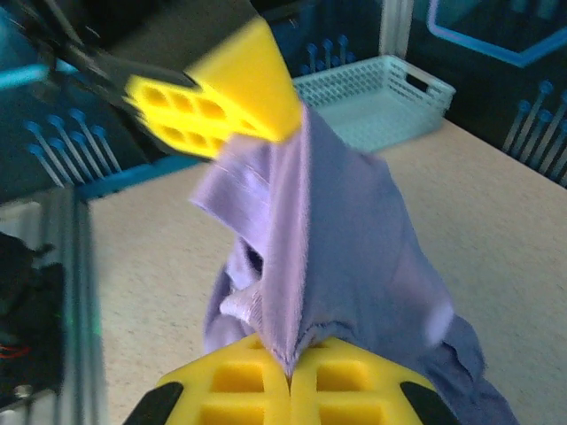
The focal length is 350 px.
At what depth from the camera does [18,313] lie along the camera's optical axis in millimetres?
387

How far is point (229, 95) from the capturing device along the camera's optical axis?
0.112 m

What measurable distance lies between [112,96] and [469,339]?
380mm

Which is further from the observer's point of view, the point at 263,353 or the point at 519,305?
the point at 519,305

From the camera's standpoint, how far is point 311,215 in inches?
3.82

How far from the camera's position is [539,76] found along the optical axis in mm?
523

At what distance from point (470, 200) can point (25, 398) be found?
639mm

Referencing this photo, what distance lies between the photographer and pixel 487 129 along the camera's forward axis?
63.4cm

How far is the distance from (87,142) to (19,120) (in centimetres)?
10.4

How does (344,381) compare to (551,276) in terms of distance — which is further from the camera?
(551,276)

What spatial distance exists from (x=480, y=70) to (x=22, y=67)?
756 mm

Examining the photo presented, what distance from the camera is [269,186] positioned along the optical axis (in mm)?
118

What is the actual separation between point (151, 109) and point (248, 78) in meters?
0.042

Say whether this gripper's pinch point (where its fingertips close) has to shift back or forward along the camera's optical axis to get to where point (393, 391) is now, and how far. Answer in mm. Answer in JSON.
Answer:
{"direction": "back", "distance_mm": 33}

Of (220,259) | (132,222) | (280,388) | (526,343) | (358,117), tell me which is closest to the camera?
(280,388)

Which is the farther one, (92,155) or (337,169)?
(92,155)

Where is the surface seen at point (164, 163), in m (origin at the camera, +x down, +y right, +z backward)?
(-0.106, -0.242, -0.696)

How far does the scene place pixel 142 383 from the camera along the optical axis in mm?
386

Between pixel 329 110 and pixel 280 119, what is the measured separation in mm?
683

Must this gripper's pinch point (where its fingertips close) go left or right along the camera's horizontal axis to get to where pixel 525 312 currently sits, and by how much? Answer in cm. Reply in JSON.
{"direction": "right", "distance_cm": 28.1}

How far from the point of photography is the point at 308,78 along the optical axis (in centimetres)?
71.4

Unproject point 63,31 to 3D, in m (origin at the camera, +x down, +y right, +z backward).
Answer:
(-0.068, -0.082, -0.126)

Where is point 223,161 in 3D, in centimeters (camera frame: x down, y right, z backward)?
(-1.9, -2.2, -12.3)

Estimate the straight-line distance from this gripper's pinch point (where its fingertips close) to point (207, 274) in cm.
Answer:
41.0

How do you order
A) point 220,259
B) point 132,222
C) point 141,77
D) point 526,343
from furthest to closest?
point 132,222 > point 220,259 > point 526,343 > point 141,77

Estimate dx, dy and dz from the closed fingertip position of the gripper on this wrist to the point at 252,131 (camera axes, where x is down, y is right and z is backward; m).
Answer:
(-0.065, -0.013, -0.030)

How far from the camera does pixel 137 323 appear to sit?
0.440m
